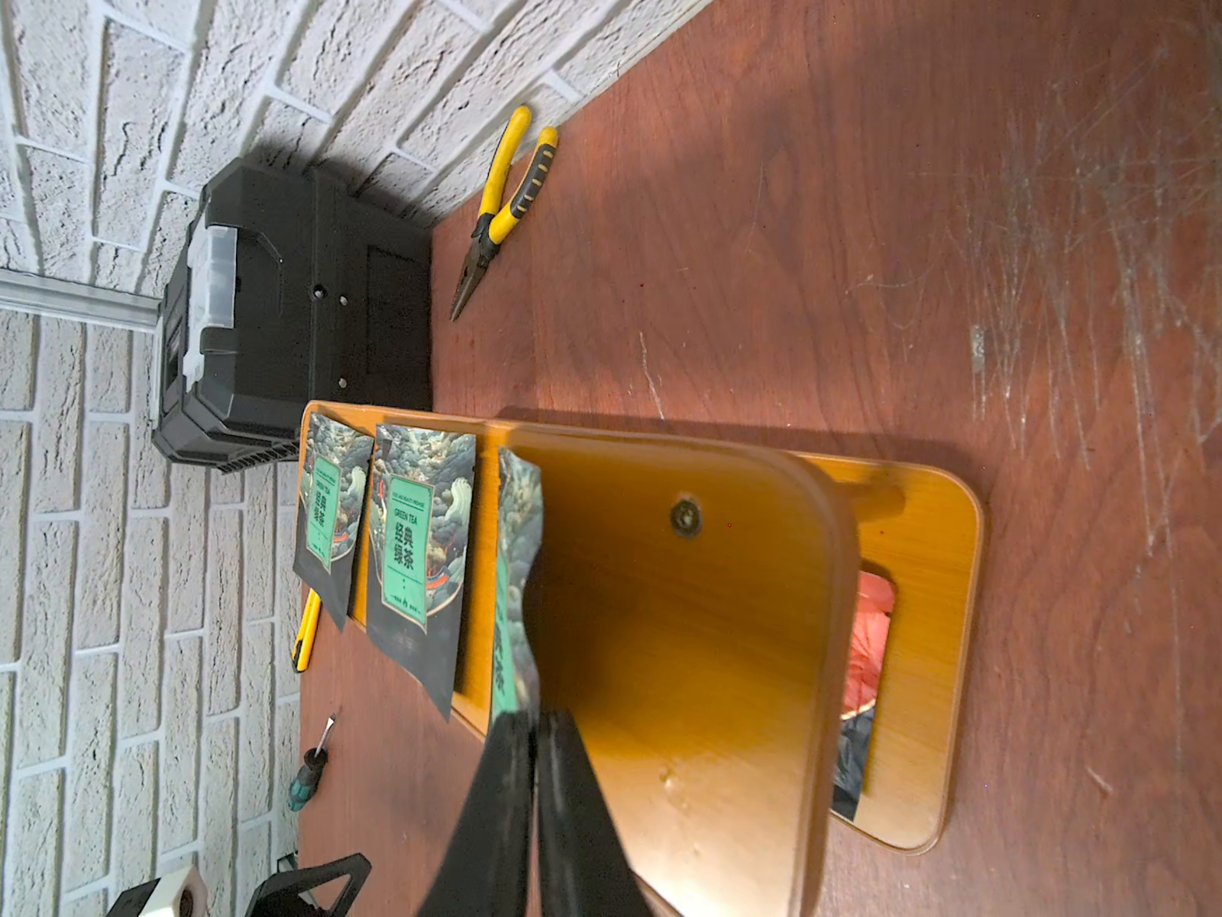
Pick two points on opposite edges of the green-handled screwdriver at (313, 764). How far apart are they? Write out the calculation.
True size ≈ 13.8 cm
Edges: (292, 810), (336, 716)
Size in the image = √((336 − 292)² + (810 − 716)²) = 104 px
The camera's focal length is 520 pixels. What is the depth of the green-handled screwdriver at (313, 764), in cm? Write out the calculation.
Distance = focal length × true size ÷ size in the image = 520 × 13.8 ÷ 104 = 69.0 cm
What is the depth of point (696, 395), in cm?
27.6
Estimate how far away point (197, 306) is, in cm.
40.6
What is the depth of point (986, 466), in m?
0.19
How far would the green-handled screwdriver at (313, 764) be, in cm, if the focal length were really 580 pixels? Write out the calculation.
Distance = focal length × true size ÷ size in the image = 580 × 13.8 ÷ 104 = 77.0 cm
